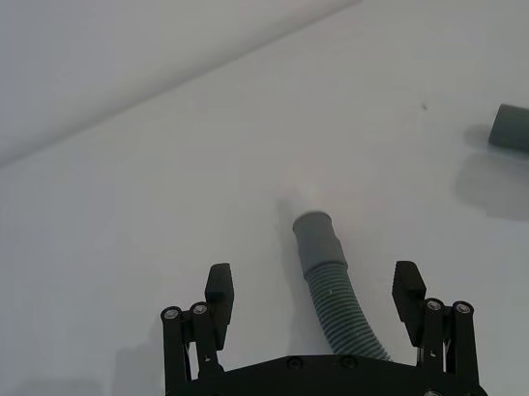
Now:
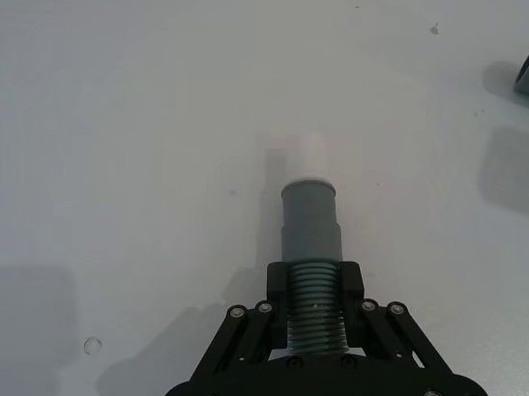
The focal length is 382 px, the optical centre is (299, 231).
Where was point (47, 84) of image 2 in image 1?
[149, 163]
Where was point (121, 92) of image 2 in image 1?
[197, 164]
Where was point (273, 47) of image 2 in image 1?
[301, 128]
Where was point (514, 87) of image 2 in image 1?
[488, 141]
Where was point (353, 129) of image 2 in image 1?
[362, 179]
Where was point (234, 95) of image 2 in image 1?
[274, 161]
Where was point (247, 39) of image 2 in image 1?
[282, 124]
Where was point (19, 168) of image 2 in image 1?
[131, 216]
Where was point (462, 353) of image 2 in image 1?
hidden
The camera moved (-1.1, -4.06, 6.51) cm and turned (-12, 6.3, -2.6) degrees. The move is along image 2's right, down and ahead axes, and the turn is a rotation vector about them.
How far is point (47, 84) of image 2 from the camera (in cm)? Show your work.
In image 1: (149, 163)
Lens distortion: small
Corrected for the turn = (149, 163) rotated by (12, -6.3, 2.6) degrees = (91, 61)
Disparity in x = 91 - 47 = 44 px
Pixels from centre = 91 - 299 = -208 px
Depth = (focal length * move right - pixels from centre * move ahead) / disparity = (382 * (-1.1) - (-208) * 6.51) / 44 = (-420.2 - (-1354.08)) / 44 = 933.88 / 44 = 21.2 cm
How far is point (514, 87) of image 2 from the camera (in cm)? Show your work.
In image 1: (488, 141)
Lens distortion: small
Corrected for the turn = (488, 141) rotated by (12, -6.3, 2.6) degrees = (455, 66)
Disparity in x = 455 - 514 = -59 px
Pixels from centre = 455 - 299 = 156 px
Depth = (focal length * move right - pixels from centre * move ahead) / disparity = (382 * (-1.1) - 156 * 6.51) / (-59) = (-420.2 - 1015.56) / (-59) = -1435.76 / (-59) = 24.3 cm
